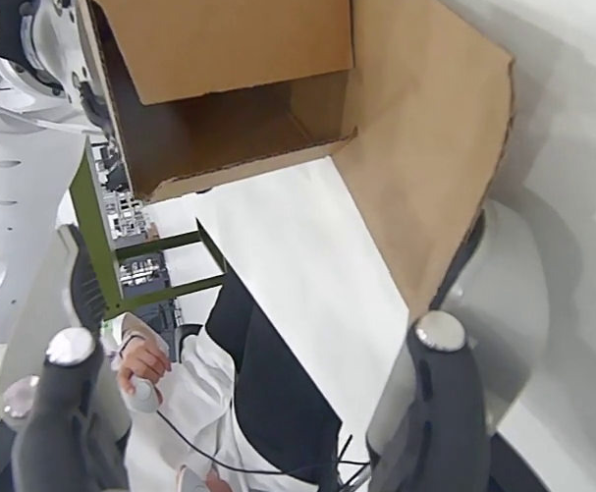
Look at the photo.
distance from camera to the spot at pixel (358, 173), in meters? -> 0.154 m.
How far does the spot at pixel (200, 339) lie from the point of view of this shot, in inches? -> 35.6 in.
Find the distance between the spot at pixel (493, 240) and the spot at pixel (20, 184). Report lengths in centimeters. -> 40.3 cm.
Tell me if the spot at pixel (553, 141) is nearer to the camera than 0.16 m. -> Yes.
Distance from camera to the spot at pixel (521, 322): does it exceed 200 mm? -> No.
